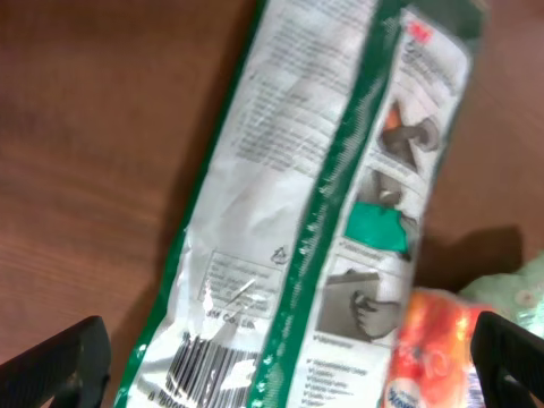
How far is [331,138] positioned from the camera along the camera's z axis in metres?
0.180

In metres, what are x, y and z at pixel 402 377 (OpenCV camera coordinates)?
(0.072, 0.095, 0.197)

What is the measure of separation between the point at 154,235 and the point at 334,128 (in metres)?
0.099

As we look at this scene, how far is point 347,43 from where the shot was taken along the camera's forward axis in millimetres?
183

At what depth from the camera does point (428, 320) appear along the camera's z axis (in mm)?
196

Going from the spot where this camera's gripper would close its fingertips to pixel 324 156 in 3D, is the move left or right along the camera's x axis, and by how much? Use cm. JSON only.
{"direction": "right", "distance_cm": 2.1}

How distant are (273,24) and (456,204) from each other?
16.3 cm

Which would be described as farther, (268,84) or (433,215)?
(433,215)

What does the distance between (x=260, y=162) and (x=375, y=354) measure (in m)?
0.117

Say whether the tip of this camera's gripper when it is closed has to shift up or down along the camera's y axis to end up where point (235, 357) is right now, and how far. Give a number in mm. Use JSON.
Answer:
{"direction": "down", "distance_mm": 34}

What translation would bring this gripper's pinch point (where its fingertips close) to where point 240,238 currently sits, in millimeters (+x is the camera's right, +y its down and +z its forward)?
(-19, -18, 73)

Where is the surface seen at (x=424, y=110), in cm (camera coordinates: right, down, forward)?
(8.6, -5.3, 20.2)

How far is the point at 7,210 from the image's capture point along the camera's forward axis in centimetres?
14.9

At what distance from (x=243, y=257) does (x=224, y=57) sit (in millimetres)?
96

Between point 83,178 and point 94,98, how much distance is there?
3.4 cm

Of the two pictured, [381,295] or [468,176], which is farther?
[468,176]

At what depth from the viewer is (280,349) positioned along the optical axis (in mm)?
172

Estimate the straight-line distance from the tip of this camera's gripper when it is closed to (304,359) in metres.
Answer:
0.091

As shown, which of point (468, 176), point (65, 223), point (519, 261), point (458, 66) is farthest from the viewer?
point (519, 261)

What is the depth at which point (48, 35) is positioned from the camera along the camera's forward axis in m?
0.152

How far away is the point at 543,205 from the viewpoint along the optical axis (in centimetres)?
27.5

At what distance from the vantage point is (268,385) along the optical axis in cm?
17.0

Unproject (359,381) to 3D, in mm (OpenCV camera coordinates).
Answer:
(45, 91, 186)

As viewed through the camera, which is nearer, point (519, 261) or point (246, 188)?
point (246, 188)

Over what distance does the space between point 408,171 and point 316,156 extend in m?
0.057

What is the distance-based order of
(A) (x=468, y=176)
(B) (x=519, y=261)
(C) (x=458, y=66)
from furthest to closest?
1. (B) (x=519, y=261)
2. (A) (x=468, y=176)
3. (C) (x=458, y=66)

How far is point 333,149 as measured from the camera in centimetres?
18.1
